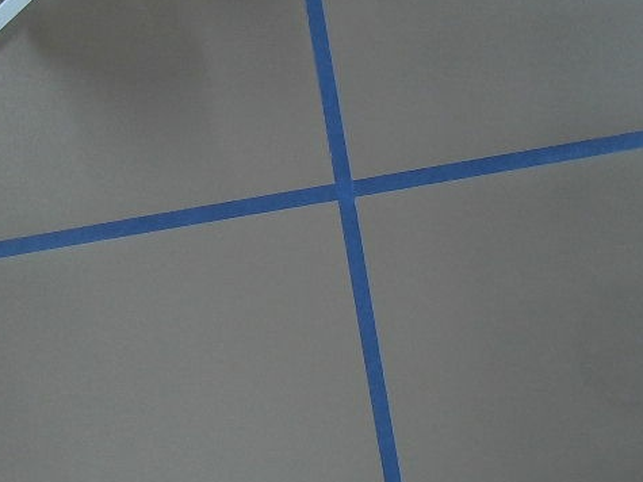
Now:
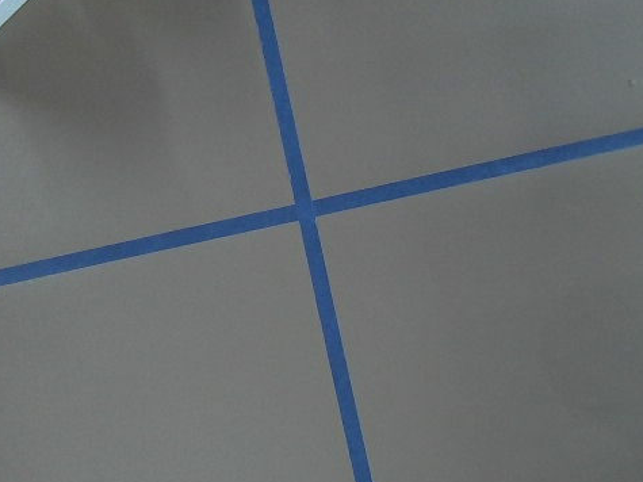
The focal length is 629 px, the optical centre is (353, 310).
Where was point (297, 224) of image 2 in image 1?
[336, 203]
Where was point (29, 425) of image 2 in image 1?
[58, 392]
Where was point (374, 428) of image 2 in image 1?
[403, 413]
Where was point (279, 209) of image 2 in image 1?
[319, 187]
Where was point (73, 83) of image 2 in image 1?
[116, 49]
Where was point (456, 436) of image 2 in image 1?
[485, 425]
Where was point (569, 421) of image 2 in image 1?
[600, 416]
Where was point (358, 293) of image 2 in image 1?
[393, 276]
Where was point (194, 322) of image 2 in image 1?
[227, 298]
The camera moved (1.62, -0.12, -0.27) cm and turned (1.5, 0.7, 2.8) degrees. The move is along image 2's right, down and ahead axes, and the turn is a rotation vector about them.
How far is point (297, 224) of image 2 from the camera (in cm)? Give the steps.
In image 1: (336, 203)
Lens distortion: small
Without the rotation = (336, 203) rotated by (-1.5, -0.7, -2.8) degrees = (324, 221)
Shift in x = 324 - 297 = 27 px
Pixels from centre = 324 - 353 = -29 px
Depth = (focal length * move right - pixels from centre * move ahead) / shift = (629 * 1.62 - (-29) * (-0.27)) / 27 = (1018.98 - 7.83) / 27 = 1011.15 / 27 = 37.4 cm
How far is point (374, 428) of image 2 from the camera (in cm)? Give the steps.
In image 1: (403, 413)
Lens distortion: small
Without the rotation = (403, 413) rotated by (-1.5, -0.7, -2.8) degrees = (401, 427)
Shift in x = 401 - 374 = 27 px
Pixels from centre = 401 - 353 = 48 px
Depth = (focal length * move right - pixels from centre * move ahead) / shift = (629 * 1.62 - 48 * (-0.27)) / 27 = (1018.98 - (-12.96)) / 27 = 1031.94 / 27 = 38.2 cm
